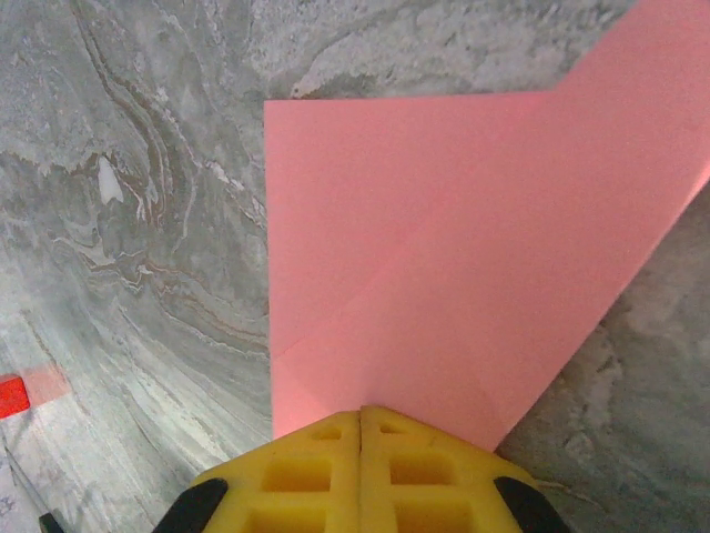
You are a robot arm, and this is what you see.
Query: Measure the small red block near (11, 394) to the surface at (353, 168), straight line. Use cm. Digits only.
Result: 44.0
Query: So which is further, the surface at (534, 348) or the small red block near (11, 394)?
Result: small red block near (11, 394)
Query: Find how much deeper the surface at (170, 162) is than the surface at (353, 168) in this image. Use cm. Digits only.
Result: 4.6
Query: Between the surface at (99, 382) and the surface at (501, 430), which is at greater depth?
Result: surface at (99, 382)
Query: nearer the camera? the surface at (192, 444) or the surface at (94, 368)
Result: surface at (192, 444)
